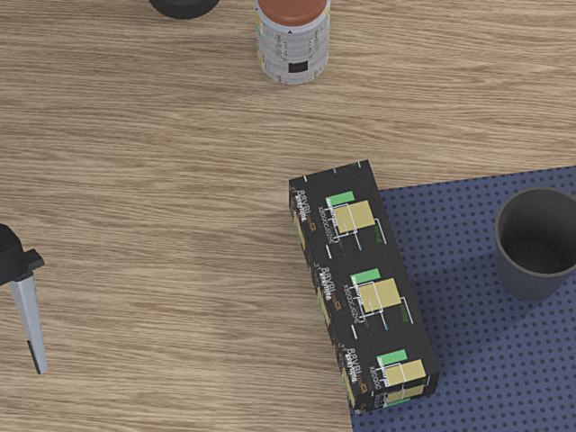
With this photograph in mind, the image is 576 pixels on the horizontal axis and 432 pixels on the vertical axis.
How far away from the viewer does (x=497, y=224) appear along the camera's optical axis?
1.403 meters

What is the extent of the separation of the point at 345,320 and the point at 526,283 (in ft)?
0.545

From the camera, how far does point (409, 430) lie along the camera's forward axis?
142.1 cm

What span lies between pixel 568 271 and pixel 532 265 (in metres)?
0.099

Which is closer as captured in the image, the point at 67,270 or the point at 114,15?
the point at 67,270

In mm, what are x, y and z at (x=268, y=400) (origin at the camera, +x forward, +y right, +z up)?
(1436, -17, -166)

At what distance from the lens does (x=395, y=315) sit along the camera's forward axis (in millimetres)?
1402

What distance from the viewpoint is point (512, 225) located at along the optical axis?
1.454m

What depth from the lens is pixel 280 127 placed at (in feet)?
5.086

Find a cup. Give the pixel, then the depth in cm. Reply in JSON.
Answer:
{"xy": [535, 242], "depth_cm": 149.1}

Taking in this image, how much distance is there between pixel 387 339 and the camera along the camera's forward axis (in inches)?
54.82

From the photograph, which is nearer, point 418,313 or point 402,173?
point 418,313

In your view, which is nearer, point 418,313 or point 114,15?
point 418,313

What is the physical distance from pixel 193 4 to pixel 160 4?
0.112 feet

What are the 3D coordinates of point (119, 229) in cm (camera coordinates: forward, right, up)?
(150.6, -16.0, -1.3)

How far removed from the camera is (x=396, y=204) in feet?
4.963

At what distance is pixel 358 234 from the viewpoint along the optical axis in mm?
1434

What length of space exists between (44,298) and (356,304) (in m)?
0.296
